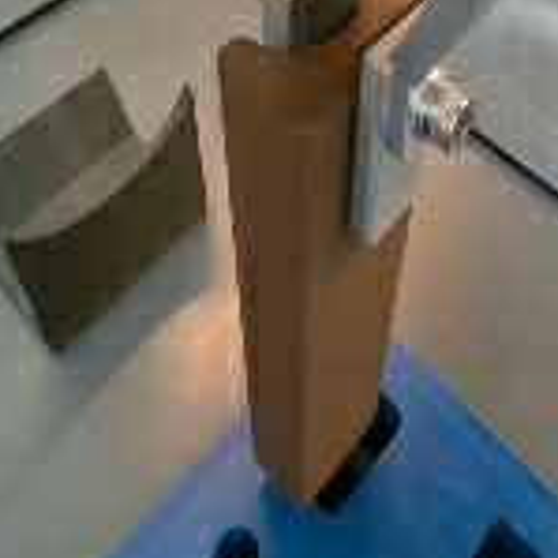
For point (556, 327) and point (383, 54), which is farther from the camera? point (556, 327)
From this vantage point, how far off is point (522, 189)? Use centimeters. approximately 40.0 cm
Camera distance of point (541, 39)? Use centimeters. approximately 39.8 cm
